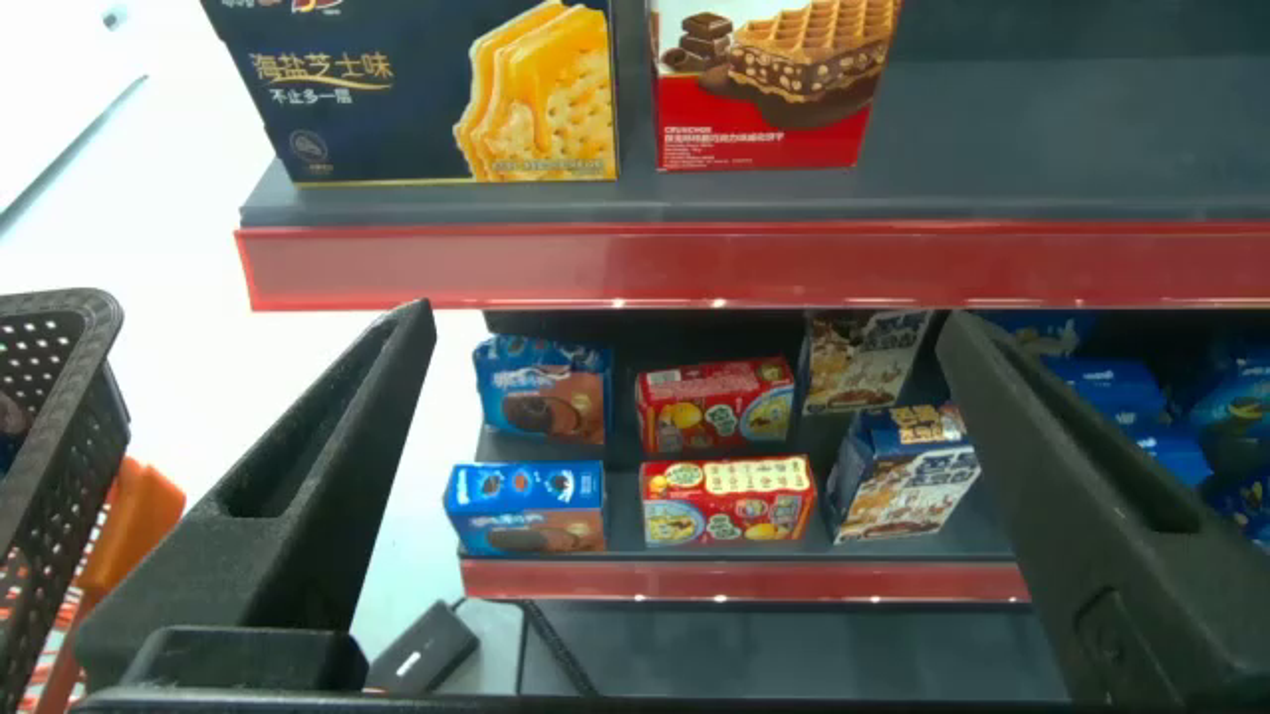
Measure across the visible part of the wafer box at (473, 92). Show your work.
Actual span ≈ 14.5 cm
Opposite edges: (251, 92), (612, 92)
Span in pixels = 612 - 251 = 361 px
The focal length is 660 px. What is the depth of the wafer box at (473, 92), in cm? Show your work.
Distance = focal length × actual span / span in pixels = 660 × 14.5 / 361 = 26.5 cm
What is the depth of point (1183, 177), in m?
0.276
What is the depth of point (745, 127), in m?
0.262
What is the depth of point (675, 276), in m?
0.273
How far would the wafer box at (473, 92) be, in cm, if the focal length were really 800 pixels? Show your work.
Distance = focal length × actual span / span in pixels = 800 × 14.5 / 361 = 32.1 cm
